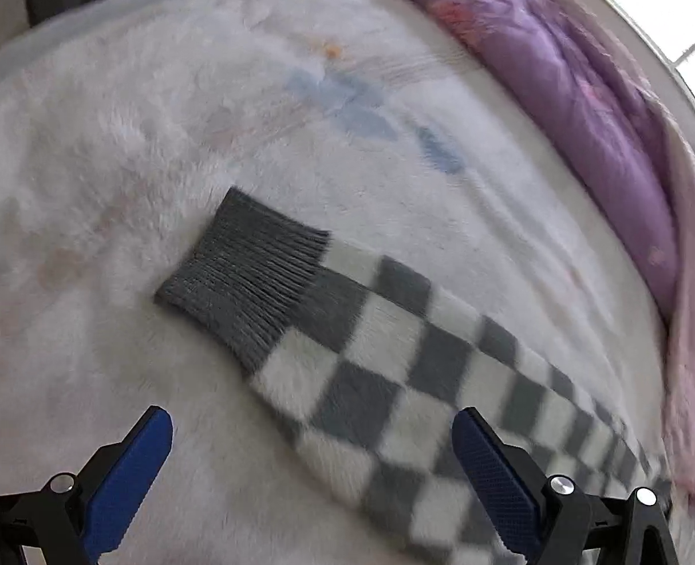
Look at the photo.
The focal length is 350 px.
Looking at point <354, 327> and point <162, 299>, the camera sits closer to point <162, 299>.
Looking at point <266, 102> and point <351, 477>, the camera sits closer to point <351, 477>.
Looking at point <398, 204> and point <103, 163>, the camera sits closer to point <103, 163>.
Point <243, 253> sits 23.3 centimetres from the camera.
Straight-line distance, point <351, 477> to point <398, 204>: 22.1 centimetres.
